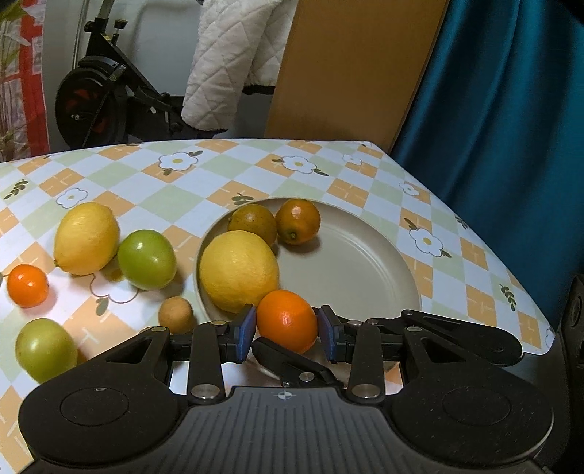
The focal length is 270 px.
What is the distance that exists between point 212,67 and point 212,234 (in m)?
0.609

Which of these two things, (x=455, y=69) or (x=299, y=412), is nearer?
(x=299, y=412)

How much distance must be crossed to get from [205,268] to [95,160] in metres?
0.290

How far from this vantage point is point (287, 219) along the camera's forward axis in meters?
0.242

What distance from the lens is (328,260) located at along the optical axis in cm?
26.2

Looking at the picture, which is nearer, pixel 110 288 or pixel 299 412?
pixel 299 412

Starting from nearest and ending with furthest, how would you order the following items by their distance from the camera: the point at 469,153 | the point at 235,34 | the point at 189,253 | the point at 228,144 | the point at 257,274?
1. the point at 257,274
2. the point at 189,253
3. the point at 228,144
4. the point at 469,153
5. the point at 235,34

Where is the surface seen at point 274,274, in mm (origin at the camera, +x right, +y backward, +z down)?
(-8, -183, 18)

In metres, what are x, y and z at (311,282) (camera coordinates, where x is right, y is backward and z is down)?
(0.022, -0.240, 0.031)

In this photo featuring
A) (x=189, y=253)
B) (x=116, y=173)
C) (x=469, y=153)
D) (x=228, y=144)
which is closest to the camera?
(x=189, y=253)

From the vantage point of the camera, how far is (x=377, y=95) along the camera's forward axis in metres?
0.528

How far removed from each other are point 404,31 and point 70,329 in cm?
72.1

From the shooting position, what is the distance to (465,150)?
48.3 centimetres

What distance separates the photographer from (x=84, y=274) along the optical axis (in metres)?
0.178

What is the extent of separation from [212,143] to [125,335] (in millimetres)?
331

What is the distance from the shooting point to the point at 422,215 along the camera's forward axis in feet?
1.259

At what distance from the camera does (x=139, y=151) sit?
347 millimetres

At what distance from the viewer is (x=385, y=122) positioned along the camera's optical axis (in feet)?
1.873

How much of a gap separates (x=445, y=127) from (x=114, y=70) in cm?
112.3

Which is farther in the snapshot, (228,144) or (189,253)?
(228,144)

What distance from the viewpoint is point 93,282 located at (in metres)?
0.188

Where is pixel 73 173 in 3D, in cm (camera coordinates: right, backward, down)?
(-29.1, -28.0, -10.2)

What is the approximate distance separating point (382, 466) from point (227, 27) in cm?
80.5
